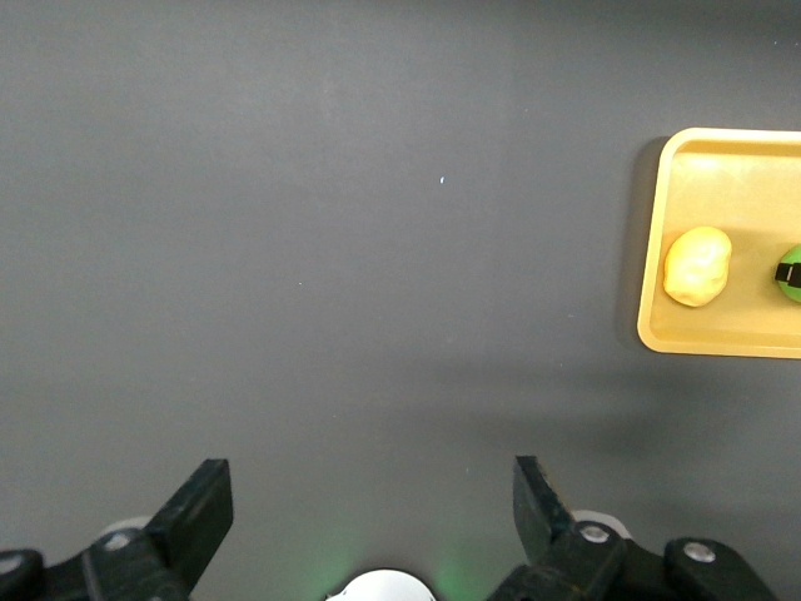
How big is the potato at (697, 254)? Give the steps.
True size ~ 9.3 cm
Edge pixels: (690, 305), (702, 226)
Apparent size = sqrt((702 - 690)**2 + (305 - 226)**2) = 80 px
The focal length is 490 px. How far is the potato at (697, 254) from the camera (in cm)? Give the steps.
Depth = focal length * true size / apparent size = 490 * 9.3 / 80 = 57.0 cm
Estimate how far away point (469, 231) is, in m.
0.60
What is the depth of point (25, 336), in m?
0.64
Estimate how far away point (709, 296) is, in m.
0.56
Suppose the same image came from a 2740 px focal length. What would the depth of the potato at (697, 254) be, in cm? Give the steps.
Depth = focal length * true size / apparent size = 2740 * 9.3 / 80 = 318.5 cm
